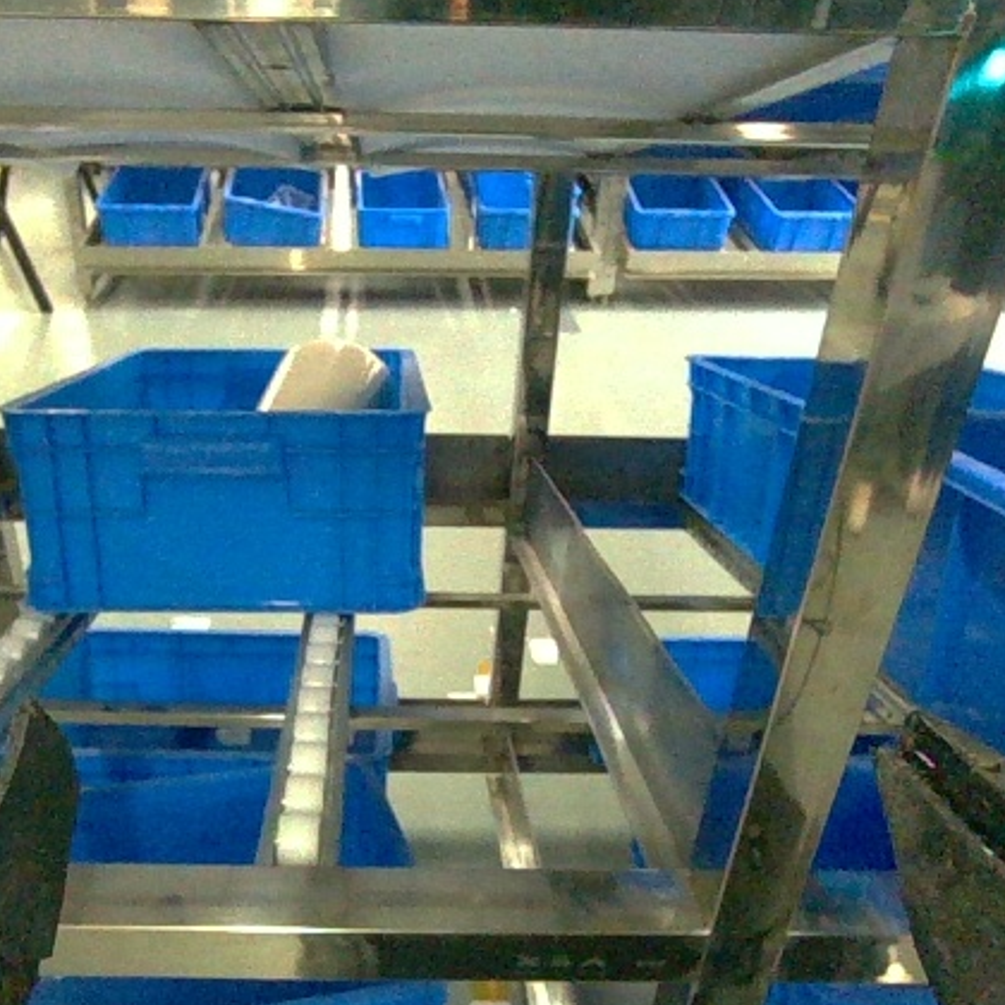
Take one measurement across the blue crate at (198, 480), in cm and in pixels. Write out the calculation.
Physical size ≈ 30.3 cm
Edges: (20, 480), (422, 480)
Apparent size = 422 − 20 = 402 px
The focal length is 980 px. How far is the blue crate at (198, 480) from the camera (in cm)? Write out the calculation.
Distance = focal length × physical size / apparent size = 980 × 30.3 / 402 = 73.9 cm
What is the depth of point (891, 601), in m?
0.36
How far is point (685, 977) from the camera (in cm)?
46.7
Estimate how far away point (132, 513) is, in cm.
73.8
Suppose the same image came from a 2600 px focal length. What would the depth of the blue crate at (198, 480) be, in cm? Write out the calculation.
Distance = focal length × physical size / apparent size = 2600 × 30.3 / 402 = 196.0 cm
